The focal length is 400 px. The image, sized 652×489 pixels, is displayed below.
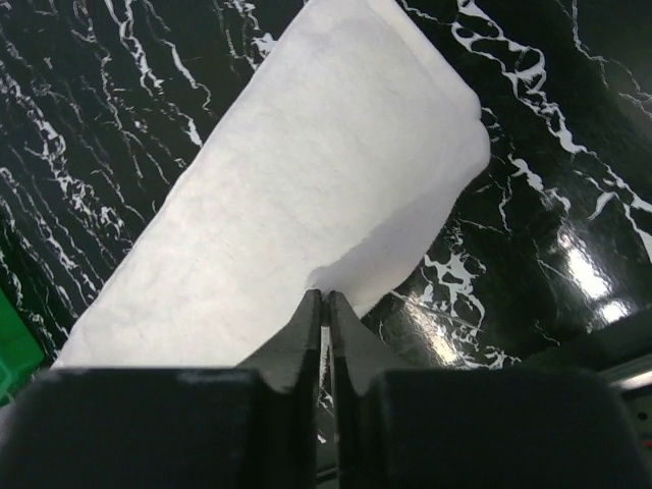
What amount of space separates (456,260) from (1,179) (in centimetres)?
67.1

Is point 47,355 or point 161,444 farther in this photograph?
point 47,355

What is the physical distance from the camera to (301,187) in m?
0.29

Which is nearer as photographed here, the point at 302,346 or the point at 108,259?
the point at 302,346

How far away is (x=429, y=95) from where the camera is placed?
10.28 inches

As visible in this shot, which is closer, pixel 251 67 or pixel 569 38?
pixel 569 38

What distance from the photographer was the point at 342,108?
0.913 ft

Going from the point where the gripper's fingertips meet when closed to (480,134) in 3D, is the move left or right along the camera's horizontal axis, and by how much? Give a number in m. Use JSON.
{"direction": "right", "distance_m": 0.097}

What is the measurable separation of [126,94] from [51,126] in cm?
15.4

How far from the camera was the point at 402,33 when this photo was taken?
0.27 metres

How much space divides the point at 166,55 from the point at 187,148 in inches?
3.78

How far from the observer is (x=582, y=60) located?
0.870 feet

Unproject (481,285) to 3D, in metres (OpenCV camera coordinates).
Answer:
(0.126, 0.031, 0.332)

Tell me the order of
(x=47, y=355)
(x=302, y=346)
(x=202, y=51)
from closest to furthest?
(x=302, y=346) → (x=202, y=51) → (x=47, y=355)

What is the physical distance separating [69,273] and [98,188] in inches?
6.26

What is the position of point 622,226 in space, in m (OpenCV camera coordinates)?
(0.208, -0.016, 0.280)

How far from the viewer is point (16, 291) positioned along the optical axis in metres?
0.66

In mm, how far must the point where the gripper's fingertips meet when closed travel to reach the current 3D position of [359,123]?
164

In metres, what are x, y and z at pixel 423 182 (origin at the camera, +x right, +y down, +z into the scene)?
(0.061, -0.043, 0.259)

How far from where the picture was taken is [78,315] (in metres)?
0.60

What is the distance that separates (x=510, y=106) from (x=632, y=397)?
0.781 feet

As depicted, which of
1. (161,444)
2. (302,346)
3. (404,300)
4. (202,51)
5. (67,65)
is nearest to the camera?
(161,444)

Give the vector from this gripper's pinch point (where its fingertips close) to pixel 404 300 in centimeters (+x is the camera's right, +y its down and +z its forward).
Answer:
(7.0, 2.7, 21.6)

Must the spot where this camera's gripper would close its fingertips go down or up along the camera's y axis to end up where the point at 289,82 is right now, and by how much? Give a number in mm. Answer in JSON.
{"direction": "up", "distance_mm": 143}

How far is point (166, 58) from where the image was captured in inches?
16.23

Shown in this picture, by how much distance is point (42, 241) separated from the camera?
0.59 m

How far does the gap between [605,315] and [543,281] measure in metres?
0.05
